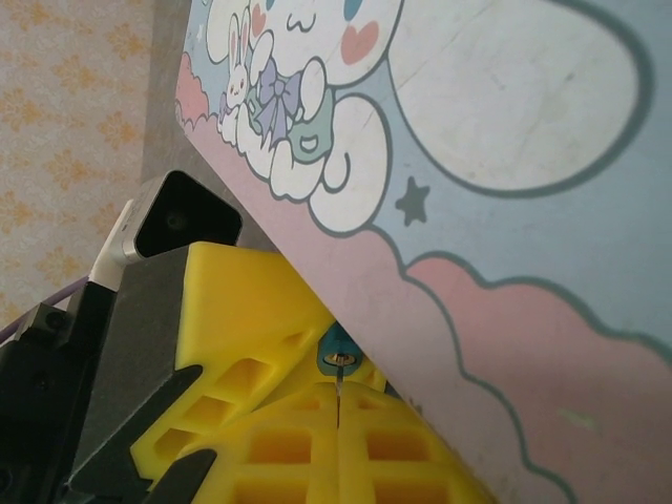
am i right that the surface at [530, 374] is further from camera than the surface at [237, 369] no
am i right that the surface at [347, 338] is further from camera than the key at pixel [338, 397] yes
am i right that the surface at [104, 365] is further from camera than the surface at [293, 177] yes
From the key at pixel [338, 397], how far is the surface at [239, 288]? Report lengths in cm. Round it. 3
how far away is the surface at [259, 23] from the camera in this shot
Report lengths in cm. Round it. 10
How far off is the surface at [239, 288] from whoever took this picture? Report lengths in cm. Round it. 10
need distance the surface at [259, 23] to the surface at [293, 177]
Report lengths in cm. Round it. 4
